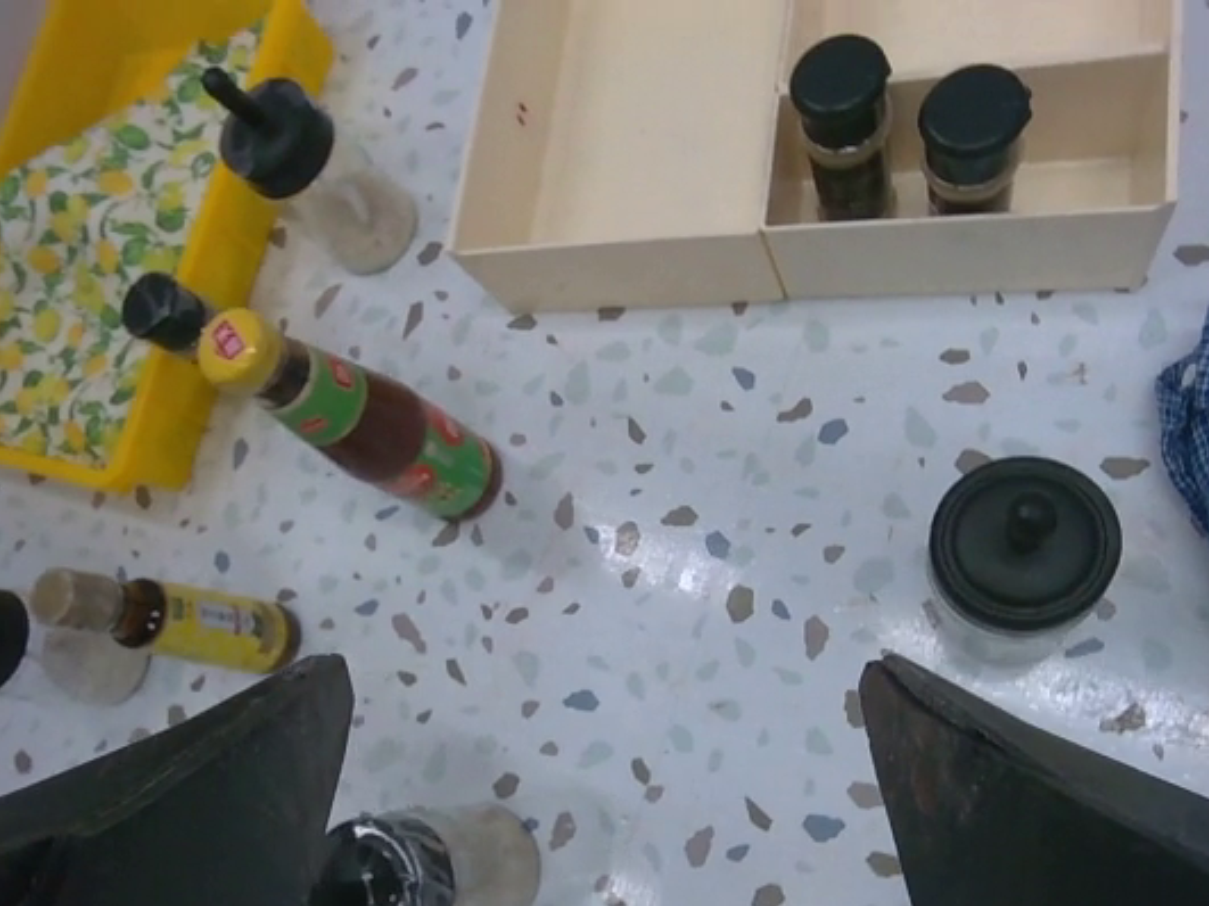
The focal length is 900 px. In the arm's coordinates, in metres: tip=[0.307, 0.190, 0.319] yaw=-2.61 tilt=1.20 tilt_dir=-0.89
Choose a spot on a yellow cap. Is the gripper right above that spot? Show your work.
Yellow cap: at (240, 347)
Spot straight below the gripper: (843, 773)
Gap right in the picture ≈ -0.192 m
Gap up in the picture ≈ 0.156 m
Picture right, in the arm's axes = (cos(yaw), sin(yaw)) = (cos(-2.61), sin(-2.61)) = (-0.862, -0.507)
Picture up, in the arm's axes = (-sin(yaw), cos(yaw)) = (0.507, -0.862)
Move = gap right × picture right + gap up × picture up = -0.192 × (-0.862, -0.507) + 0.156 × (0.507, -0.862) = (0.245, -0.037) m
Target = tip + move = (0.307, 0.190) + (0.245, -0.037) = (0.552, 0.153) m
Distance to move = √(0.245² + (-0.037)²) = 0.248 m
Lined up (within 0.02 m)? 0.248 ≥ 0.02, so no
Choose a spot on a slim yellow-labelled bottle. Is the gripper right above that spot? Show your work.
Slim yellow-labelled bottle: at (174, 620)
Spot straight below the gripper: (843, 773)
Gap right in the picture ≈ -0.314 m
Gap up in the picture ≈ 0.078 m
Picture right, in the arm's axes = (cos(yaw), sin(yaw)) = (cos(-2.61), sin(-2.61)) = (-0.862, -0.507)
Picture up, in the arm's axes = (-sin(yaw), cos(yaw)) = (0.507, -0.862)
Move = gap right × picture right + gap up × picture up = -0.314 × (-0.862, -0.507) + 0.078 × (0.507, -0.862) = (0.310, 0.092) m
Target = tip + move = (0.307, 0.190) + (0.310, 0.092) = (0.617, 0.282) m
Distance to move = √(0.310² + 0.092²) = 0.323 m
Lined up (within 0.02 m)? 0.323 ≥ 0.02, so no
